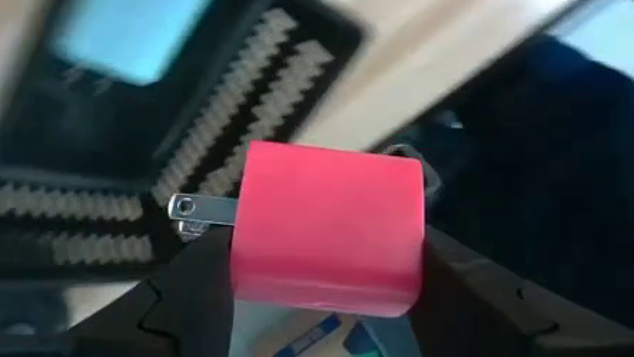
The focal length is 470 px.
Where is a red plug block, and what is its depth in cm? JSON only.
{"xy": [327, 243], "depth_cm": 9.6}
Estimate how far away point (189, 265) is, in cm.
7.9
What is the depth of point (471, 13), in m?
0.311
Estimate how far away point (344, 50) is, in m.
0.199
